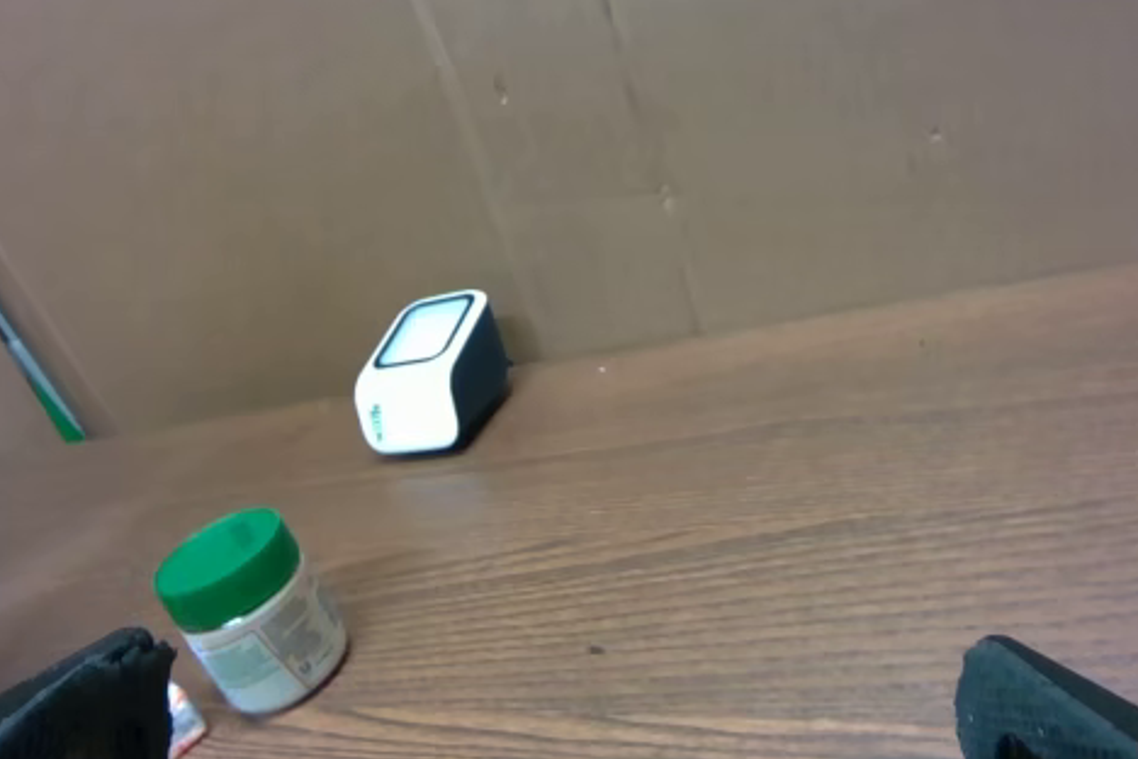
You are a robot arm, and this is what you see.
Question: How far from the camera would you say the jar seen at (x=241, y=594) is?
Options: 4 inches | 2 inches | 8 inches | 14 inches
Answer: 14 inches

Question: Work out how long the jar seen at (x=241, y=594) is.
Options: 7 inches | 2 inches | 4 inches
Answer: 4 inches

